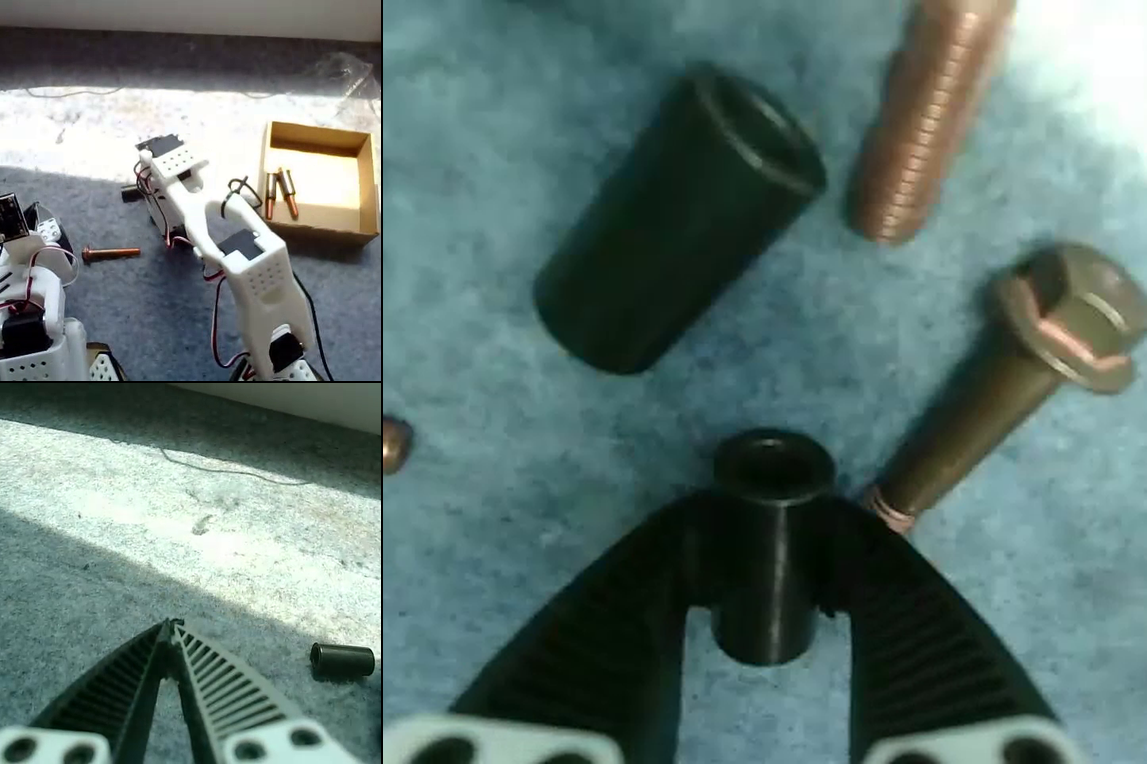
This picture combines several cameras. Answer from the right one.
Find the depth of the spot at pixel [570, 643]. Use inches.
3.5 inches.
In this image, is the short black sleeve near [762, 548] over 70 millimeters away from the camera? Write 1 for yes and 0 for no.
1
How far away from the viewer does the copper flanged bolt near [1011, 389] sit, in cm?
9.4 centimeters.
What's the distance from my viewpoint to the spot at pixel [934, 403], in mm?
108 millimeters.
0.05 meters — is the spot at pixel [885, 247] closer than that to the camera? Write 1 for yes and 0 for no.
0
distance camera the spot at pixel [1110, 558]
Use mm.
132 millimeters.
